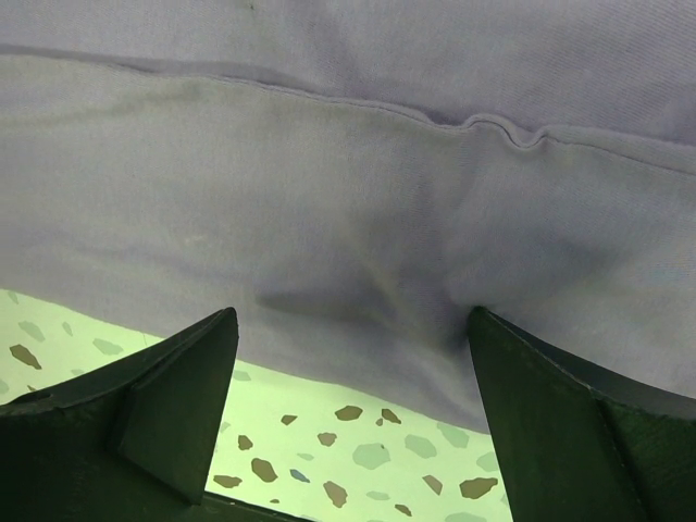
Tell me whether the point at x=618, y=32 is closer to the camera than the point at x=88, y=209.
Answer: Yep.
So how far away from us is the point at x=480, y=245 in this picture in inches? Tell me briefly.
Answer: 5.4 inches or so.
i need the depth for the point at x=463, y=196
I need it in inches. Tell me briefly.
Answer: Somewhere near 5.2 inches.
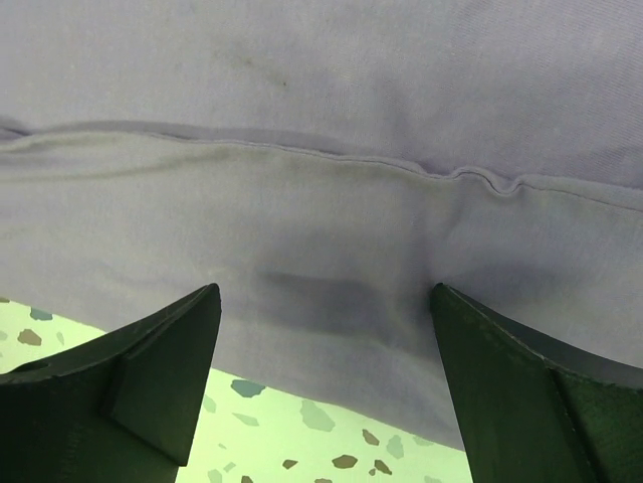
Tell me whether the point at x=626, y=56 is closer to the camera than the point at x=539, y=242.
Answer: Yep.
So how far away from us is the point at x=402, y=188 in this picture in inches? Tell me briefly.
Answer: 5.5 inches or so.
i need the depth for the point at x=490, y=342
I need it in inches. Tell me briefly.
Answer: Somewhere near 3.8 inches.
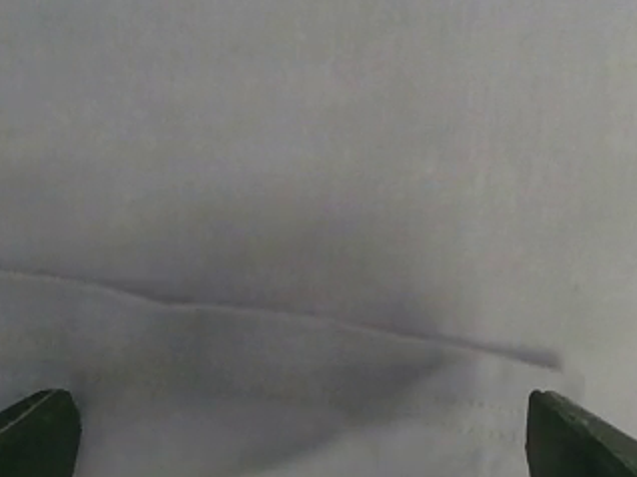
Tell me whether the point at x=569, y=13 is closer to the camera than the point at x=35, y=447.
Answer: Nope.
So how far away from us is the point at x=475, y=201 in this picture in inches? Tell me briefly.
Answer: 6.5 inches or so.
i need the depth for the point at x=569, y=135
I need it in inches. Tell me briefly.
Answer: Somewhere near 6.4 inches.
